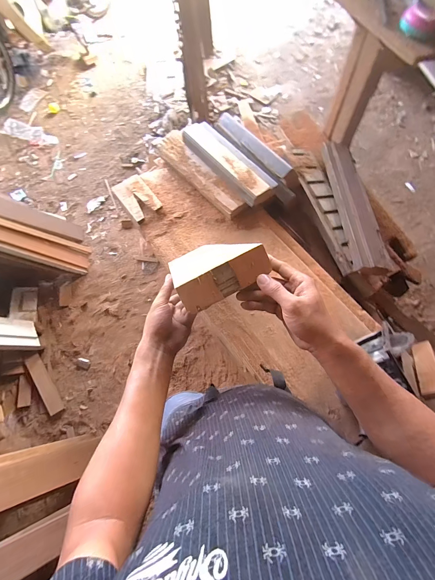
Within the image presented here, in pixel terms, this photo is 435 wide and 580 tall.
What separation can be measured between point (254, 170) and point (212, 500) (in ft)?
3.153

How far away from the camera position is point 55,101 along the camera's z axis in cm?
218.7

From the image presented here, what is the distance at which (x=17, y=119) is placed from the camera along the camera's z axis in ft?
6.972

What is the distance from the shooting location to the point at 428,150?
2.045 metres

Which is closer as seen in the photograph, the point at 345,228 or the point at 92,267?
the point at 345,228

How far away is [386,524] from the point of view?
194 mm

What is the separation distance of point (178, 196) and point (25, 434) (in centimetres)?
138.7

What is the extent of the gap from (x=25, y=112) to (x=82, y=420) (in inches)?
90.82

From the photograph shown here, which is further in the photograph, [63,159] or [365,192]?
[63,159]

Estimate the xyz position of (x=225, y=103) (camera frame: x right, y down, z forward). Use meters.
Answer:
(0.056, -1.362, 2.027)

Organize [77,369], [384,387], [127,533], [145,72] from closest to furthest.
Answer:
1. [127,533]
2. [384,387]
3. [77,369]
4. [145,72]

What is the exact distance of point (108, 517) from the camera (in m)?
0.318

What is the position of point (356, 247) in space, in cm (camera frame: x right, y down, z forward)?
(44.8, -13.7, 89.7)

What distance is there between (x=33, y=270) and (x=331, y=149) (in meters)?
1.624

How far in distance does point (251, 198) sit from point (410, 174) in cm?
163.3

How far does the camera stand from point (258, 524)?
0.195 metres

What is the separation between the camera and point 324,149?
107.5 cm

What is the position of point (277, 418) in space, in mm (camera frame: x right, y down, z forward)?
(75, 161, 347)

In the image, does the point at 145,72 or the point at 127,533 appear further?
the point at 145,72

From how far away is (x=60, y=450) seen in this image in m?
1.219

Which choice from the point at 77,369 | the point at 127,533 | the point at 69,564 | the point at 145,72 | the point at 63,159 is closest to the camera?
the point at 69,564

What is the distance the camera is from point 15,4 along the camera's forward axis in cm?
181.5

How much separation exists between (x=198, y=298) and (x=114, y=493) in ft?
0.853
